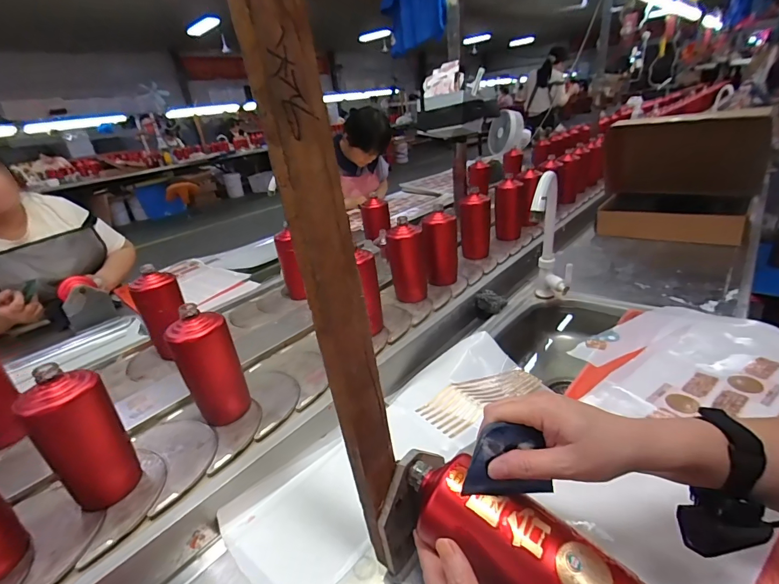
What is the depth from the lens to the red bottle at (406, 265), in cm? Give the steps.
Opposite edges: (400, 216), (411, 303)
Actual span across the line of sight ≈ 20.4 cm
Span in the image = √((411 − 400)² + (303 − 216)²) = 88 px
Focal length ≈ 390 px
Distance from the camera = focal length × actual span / span in the image = 390 × 20.4 / 88 = 90.4 cm
